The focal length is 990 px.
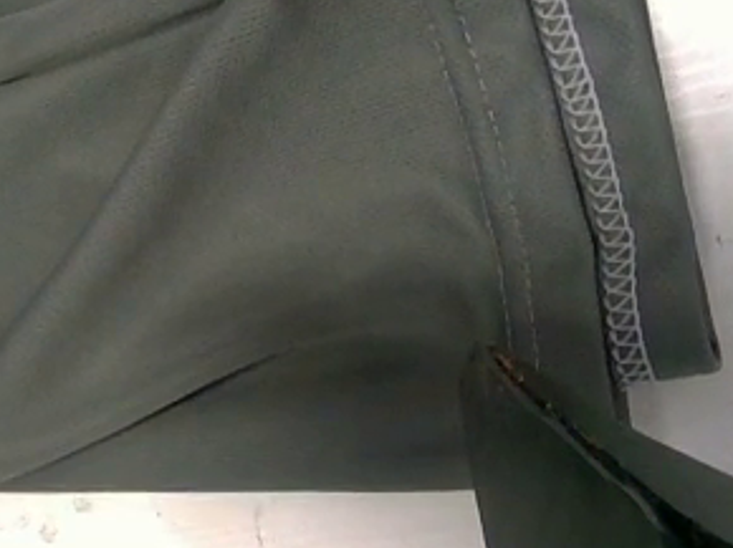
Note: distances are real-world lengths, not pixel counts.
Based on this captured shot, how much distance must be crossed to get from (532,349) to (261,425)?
6.8 centimetres

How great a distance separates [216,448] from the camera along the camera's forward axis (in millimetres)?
247

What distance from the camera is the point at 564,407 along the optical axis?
11.8cm

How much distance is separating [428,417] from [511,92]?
7.6 cm

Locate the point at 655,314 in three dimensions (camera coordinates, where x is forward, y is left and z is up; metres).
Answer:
(0.213, -0.059, -0.008)

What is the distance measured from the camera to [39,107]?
0.230m

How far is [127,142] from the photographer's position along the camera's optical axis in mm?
228

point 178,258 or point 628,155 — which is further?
point 178,258

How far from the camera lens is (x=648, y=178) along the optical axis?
0.206 meters

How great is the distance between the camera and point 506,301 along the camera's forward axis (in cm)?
22.0

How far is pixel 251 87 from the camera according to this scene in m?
0.217

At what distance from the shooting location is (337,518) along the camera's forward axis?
246 millimetres

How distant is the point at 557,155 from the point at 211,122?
7.6cm

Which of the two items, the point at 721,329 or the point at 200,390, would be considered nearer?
the point at 721,329

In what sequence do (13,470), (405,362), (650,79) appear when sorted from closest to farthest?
1. (650,79)
2. (405,362)
3. (13,470)

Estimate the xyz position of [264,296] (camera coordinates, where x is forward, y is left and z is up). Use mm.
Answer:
(232, 24, -5)

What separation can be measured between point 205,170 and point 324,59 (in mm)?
38

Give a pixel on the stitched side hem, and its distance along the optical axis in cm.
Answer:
[580,114], 20.6 cm
